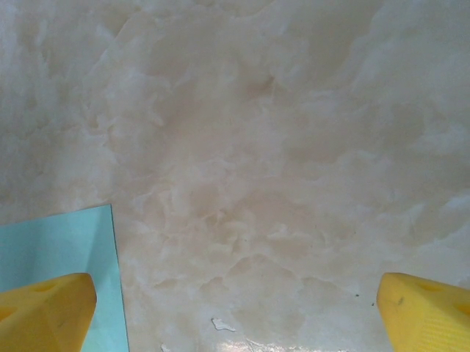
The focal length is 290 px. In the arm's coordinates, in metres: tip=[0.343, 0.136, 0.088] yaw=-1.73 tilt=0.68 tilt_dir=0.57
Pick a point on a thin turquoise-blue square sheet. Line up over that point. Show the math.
Thin turquoise-blue square sheet: at (49, 247)
Going straight down, the gripper lands at: (301, 246)
Gap right in the picture ≈ -0.238 m
Gap up in the picture ≈ -0.022 m
Picture right, in the arm's axes = (cos(yaw), sin(yaw)) = (cos(-1.73), sin(-1.73)) = (-0.159, -0.987)
Picture up, in the arm's axes = (-sin(yaw), cos(yaw)) = (0.987, -0.159)
Move = gap right · picture right + gap up · picture up = -0.238 · (-0.159, -0.987) + (-0.022) · (0.987, -0.159) = (0.016, 0.238) m
Goal = tip + move = (0.343, 0.136) + (0.016, 0.238) = (0.359, 0.374) m
Length of the move = √(0.016² + 0.238²) = 0.239 m
Already lined up (within 0.02 m)? 0.239 ≥ 0.02, so no
